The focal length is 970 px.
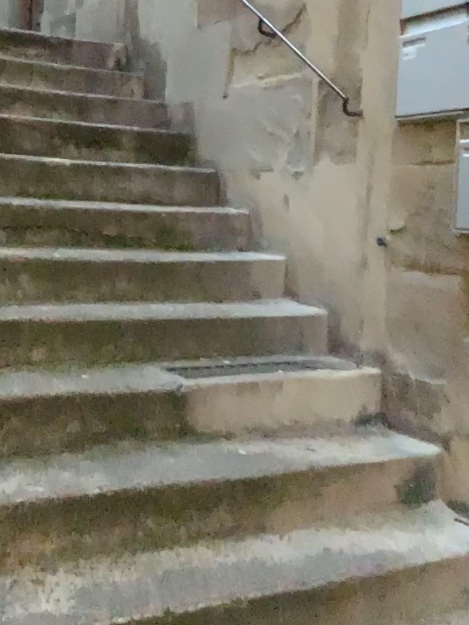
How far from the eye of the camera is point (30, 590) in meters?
2.07

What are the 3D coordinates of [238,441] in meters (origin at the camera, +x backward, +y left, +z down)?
(-2.78, -0.01, 0.36)

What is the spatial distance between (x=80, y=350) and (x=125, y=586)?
34.6 inches

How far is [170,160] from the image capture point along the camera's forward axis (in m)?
4.19

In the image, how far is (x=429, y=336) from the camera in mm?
2960

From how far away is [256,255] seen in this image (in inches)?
143

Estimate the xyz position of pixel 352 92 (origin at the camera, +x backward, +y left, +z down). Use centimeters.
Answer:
(-327, -40, -75)

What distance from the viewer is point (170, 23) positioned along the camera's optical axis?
15.0 ft

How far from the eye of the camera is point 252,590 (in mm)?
2254

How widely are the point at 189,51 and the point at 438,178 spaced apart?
1887 mm

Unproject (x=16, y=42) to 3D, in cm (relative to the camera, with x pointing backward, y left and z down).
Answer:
(-481, 111, -138)

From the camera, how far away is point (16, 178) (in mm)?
3659

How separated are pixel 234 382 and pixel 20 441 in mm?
669

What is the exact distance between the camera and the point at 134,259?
11.1 ft

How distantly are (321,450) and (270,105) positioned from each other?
5.11 feet

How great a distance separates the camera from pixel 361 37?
3.21 m
